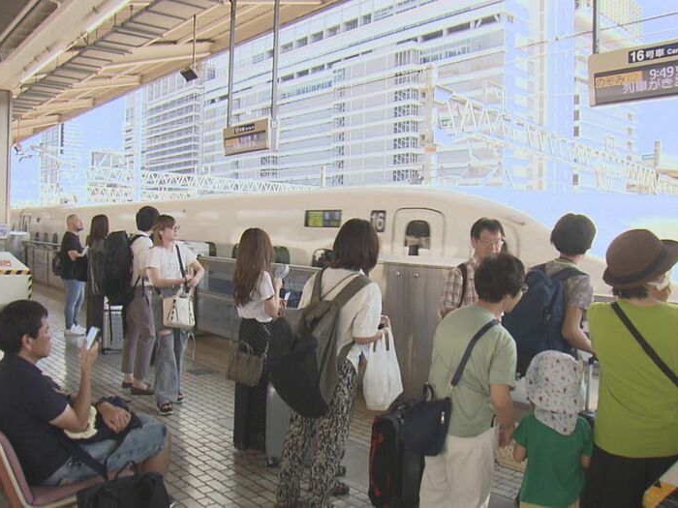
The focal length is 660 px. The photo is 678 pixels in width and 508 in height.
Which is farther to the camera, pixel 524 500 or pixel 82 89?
pixel 82 89

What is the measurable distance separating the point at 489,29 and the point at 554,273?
81.1 meters

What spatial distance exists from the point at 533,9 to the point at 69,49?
70335 mm

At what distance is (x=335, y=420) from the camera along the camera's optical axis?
345 centimetres

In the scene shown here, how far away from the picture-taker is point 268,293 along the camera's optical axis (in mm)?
4380

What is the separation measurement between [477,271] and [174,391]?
3.59m

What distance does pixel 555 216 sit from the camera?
785cm

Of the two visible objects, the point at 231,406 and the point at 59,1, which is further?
the point at 59,1

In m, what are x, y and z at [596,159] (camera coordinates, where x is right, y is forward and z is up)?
(10.27, 26.63, 3.79)

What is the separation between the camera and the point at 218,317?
8.50 metres

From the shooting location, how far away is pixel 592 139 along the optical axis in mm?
76188

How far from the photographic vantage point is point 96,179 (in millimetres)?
40418

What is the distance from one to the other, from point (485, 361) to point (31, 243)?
54.1ft

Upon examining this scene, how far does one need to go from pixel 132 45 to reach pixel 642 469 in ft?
32.3

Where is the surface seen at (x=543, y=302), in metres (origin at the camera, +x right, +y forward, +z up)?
(1.01, 3.28, -0.24)

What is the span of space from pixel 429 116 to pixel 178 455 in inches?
455

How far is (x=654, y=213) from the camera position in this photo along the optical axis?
27.5 feet

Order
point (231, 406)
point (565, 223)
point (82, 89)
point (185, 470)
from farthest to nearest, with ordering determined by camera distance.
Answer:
point (82, 89), point (231, 406), point (185, 470), point (565, 223)

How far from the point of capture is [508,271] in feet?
9.00

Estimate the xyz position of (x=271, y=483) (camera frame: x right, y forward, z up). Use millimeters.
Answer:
(-413, 4038, -1409)

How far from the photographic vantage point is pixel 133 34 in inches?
383

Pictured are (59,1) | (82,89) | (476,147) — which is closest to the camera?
(59,1)

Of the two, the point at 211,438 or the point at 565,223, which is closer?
the point at 565,223
